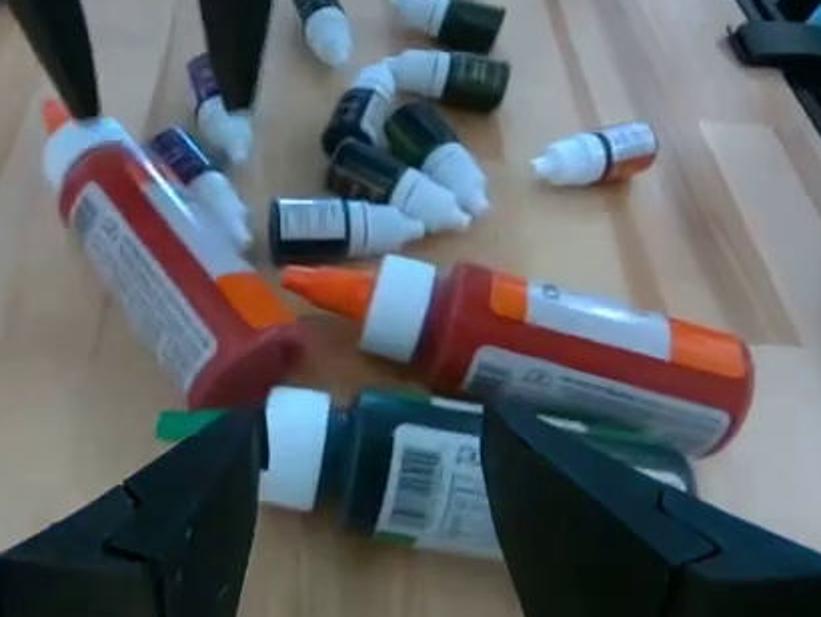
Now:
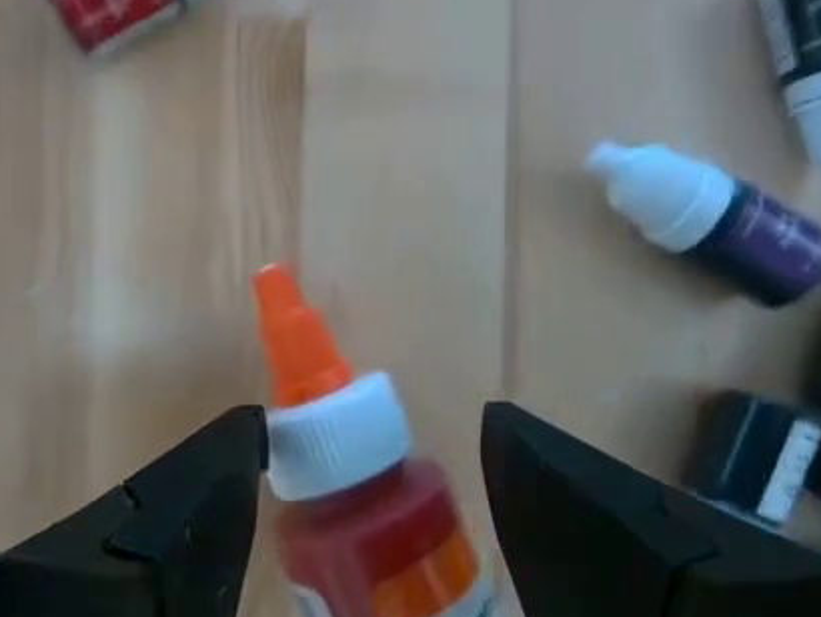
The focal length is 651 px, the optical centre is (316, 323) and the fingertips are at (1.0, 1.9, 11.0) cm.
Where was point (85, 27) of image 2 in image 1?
out of view
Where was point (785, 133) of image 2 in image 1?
[307, 55]
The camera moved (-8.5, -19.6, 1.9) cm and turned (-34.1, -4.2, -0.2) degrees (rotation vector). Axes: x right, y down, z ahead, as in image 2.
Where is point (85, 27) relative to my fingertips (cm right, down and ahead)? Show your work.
Match in image 1: out of view, so can't triangulate
Depth ≈ 12.0 cm
Right of the camera = (x - centre x) * depth / focal length = (85 - 316) * 12.0 / 651 = -4.3 cm
Down from the camera = (y - centre y) * depth / focal length = (27 - 323) * 12.0 / 651 = -5.5 cm
Offset = (right, down, depth) - fingertips = (-4.3, -5.5, 12.0) - (1.0, 1.9, 11.0) = (-5.3, -7.4, 1.0) cm
Between the fingers? no
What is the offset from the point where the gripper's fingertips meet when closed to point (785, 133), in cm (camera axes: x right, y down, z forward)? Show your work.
Match in image 1: (307, 55)
Lens distortion: small
Without the rotation = (307, 55) rotated by (34.1, 4.2, 0.2) degrees = (369, -662)
Shift in y = -662 - 133 = -795 px
Pixels from centre = -662 - 323 = -985 px
Depth = (focal length * move down - pixels from centre * move ahead) / shift = (651 * (-19.6) - (-985) * 1.9) / (-795) = (-12759.6 - (-1871.5)) / (-795) = -10888.1 / (-795) = 13.7 cm
Right of the camera ≈ 10.0 cm
Down from the camera ≈ -4.1 cm
Offset = (right, down, depth) - fingertips = (10.0, -4.1, 13.7) - (1.0, 1.9, 11.0) = (9.0, -6.0, 2.7) cm
Between the fingers? no
